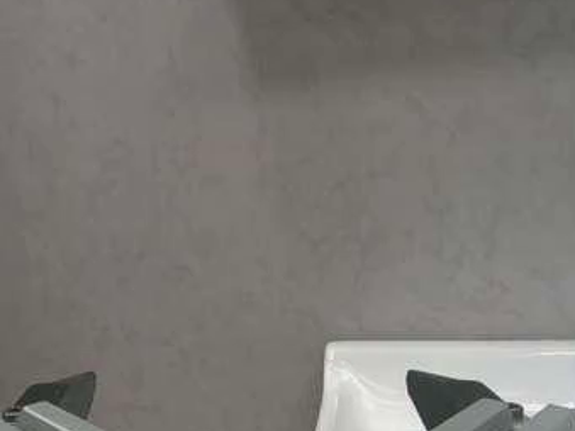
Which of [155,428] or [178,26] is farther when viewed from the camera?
[155,428]

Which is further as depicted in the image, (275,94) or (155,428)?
(155,428)

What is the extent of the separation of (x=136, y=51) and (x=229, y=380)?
0.325 metres

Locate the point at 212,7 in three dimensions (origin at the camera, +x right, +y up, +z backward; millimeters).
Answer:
(-66, 181, -579)

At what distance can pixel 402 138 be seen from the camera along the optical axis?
57.9 cm

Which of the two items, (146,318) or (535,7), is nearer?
(535,7)

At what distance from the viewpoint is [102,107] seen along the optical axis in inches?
24.05

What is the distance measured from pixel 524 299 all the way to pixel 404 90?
206 mm

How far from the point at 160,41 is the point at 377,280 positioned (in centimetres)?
29.0

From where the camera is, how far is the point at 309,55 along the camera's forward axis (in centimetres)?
57.7

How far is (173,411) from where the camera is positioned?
662mm

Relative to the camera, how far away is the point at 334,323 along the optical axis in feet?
2.032

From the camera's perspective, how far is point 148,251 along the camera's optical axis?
63.4 centimetres

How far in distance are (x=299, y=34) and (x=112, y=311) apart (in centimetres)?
32.0

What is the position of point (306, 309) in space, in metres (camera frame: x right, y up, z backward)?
(0.016, -0.088, -0.621)

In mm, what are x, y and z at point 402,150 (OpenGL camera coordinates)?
(97, 55, -581)

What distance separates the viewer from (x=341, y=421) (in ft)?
1.781

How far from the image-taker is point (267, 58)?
0.582m

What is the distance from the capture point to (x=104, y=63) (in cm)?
60.2

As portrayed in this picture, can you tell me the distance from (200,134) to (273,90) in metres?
0.077

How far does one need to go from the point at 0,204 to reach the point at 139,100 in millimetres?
185
